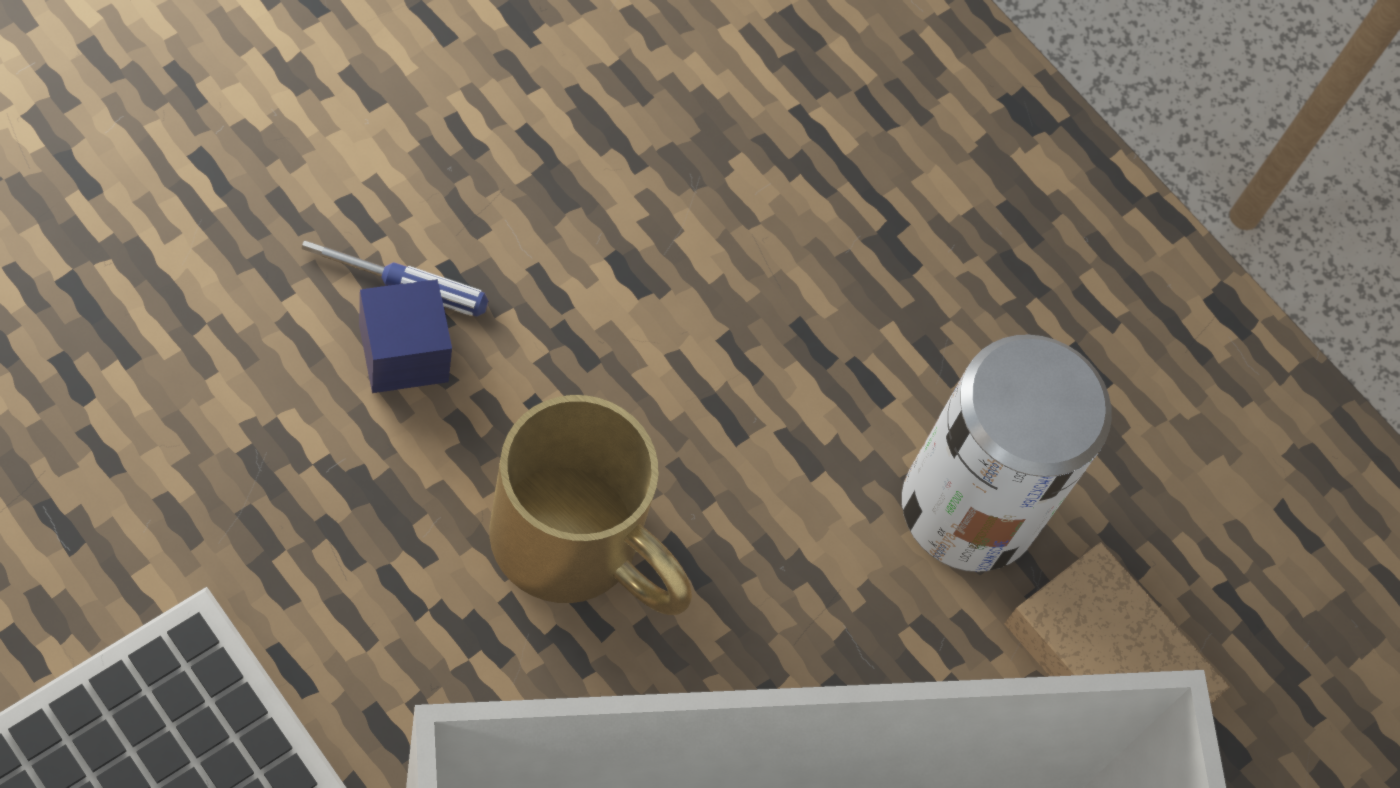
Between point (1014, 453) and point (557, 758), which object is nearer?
point (557, 758)

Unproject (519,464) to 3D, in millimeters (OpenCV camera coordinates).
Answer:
(-81, 32, 1043)

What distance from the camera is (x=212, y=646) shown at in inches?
39.43

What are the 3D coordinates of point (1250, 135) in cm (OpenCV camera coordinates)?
(51.5, -24.2, 218.6)

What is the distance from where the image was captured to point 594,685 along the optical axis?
1034 mm

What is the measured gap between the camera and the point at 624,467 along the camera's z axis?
104.3cm

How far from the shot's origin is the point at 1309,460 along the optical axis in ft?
3.720

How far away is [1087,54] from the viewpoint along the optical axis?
2.199m

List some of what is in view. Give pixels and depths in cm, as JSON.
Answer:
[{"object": "mug", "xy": [581, 491], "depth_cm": 106.8}, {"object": "cube", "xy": [405, 335], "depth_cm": 105.4}]

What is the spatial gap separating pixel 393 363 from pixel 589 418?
9.9 cm

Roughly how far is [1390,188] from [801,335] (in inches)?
48.32

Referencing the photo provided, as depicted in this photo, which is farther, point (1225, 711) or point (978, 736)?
point (1225, 711)

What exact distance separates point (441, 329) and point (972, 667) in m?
0.286

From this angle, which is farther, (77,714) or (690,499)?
(690,499)

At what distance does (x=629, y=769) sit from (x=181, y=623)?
0.708 feet

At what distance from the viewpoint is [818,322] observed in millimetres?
1127

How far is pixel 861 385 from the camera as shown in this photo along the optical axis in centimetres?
111.6

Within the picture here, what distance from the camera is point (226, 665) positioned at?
0.997 m
